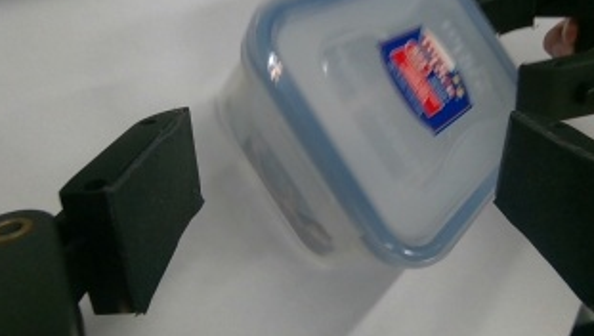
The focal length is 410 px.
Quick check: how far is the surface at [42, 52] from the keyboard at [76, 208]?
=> I can't answer that: there isn't a keyboard in the photo.
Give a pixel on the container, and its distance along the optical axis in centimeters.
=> [375, 107], 12.4 centimeters
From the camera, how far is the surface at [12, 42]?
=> approx. 13.0 centimeters
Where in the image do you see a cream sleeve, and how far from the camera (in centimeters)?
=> This image doesn't seem to have a cream sleeve in it.
